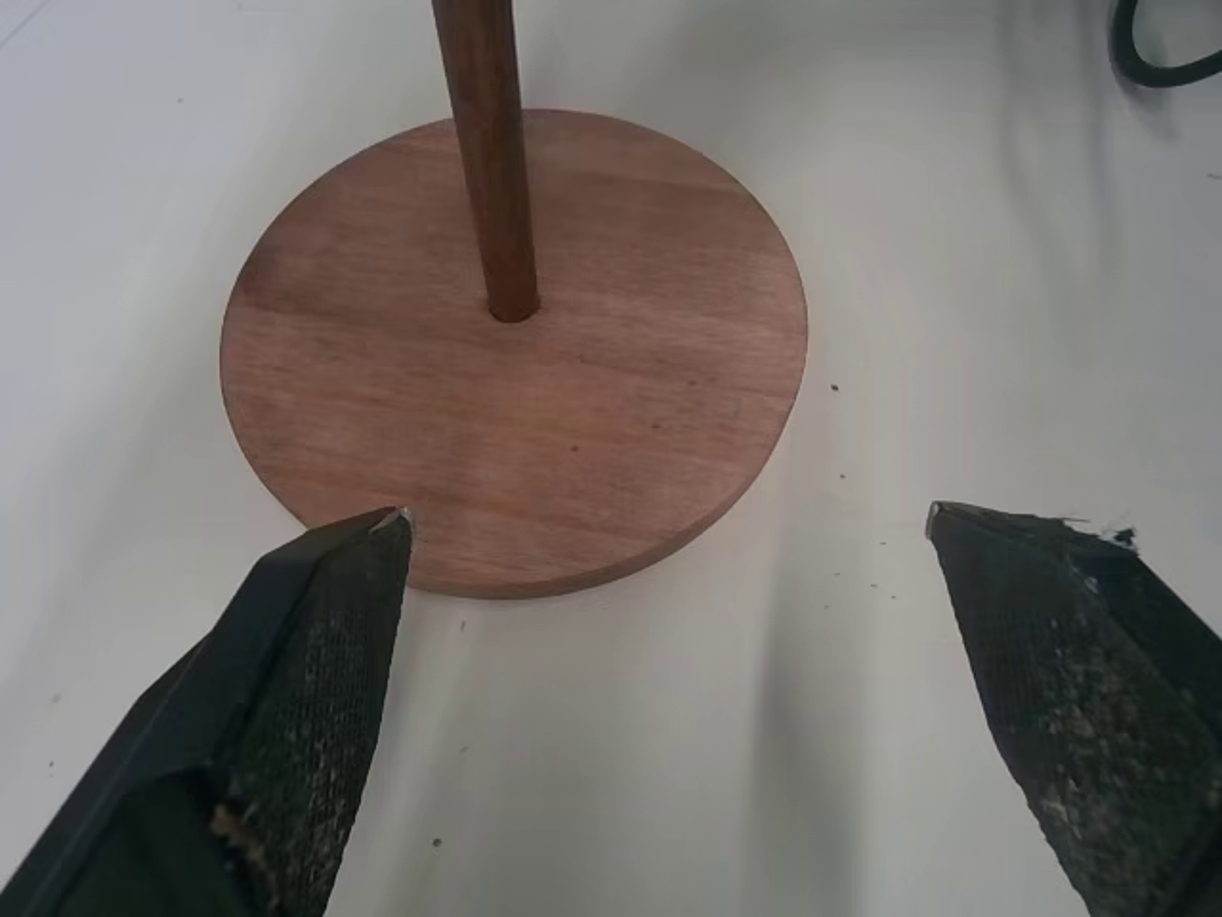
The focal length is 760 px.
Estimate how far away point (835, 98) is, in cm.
22.9
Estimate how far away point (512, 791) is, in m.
0.143
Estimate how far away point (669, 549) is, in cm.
15.7
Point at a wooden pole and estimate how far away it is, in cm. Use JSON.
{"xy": [484, 170], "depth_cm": 13.9}
